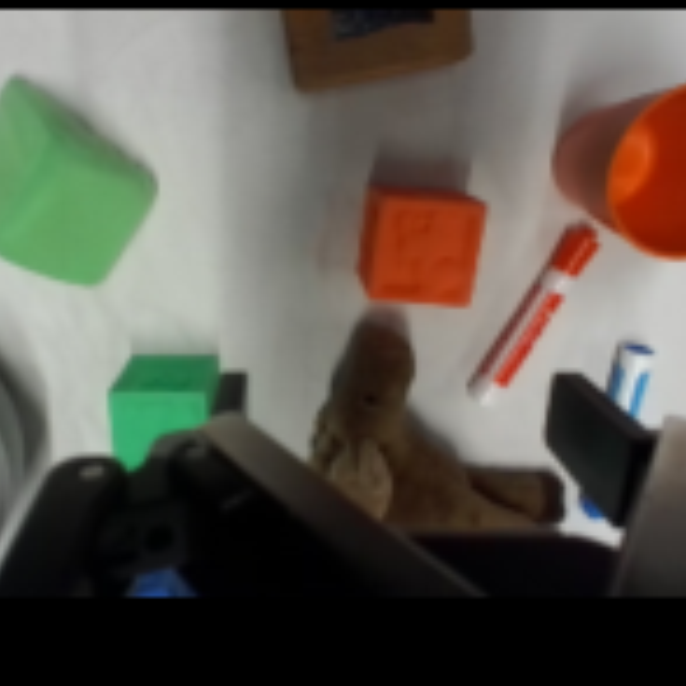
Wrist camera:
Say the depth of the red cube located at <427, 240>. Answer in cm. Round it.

30 centimeters

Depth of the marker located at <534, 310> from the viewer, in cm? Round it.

36 centimeters

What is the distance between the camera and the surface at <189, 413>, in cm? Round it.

32 centimeters

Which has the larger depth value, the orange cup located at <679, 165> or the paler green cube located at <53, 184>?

the orange cup

